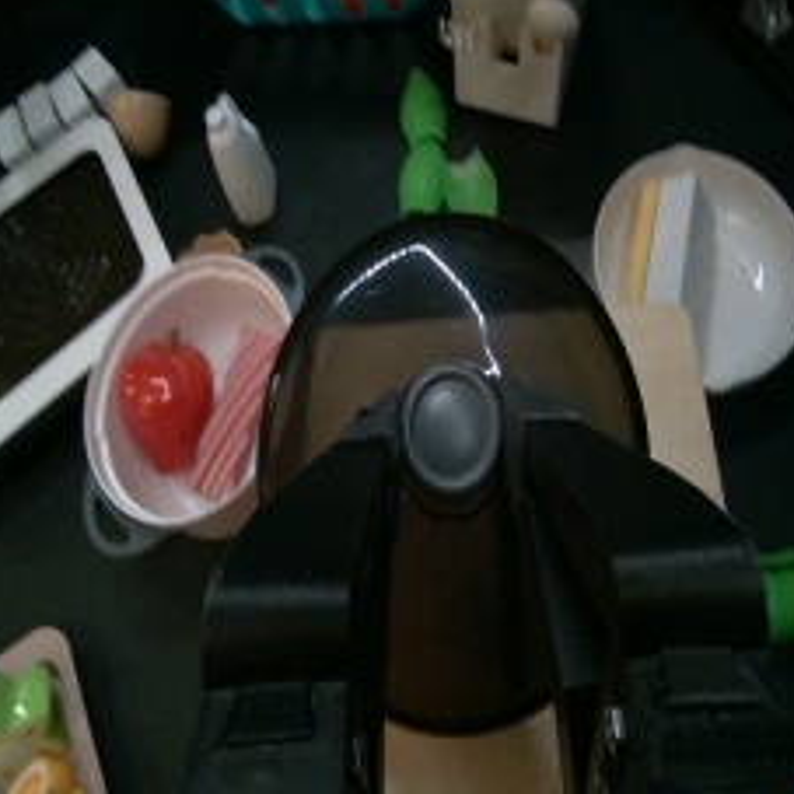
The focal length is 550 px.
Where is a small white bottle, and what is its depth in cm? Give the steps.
Position in the image: (243, 166)
Edges: (219, 167), (265, 150)
Span in pixels = sqrt((265 - 219)^2 + (167 - 150)^2) = 49 px
Real span: about 3.2 cm
Distance from the camera = focal length * real span / span in pixels = 550 * 3.2 / 49 = 35.9 cm
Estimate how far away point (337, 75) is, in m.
0.43
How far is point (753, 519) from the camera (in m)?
0.28
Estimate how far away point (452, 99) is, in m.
0.41
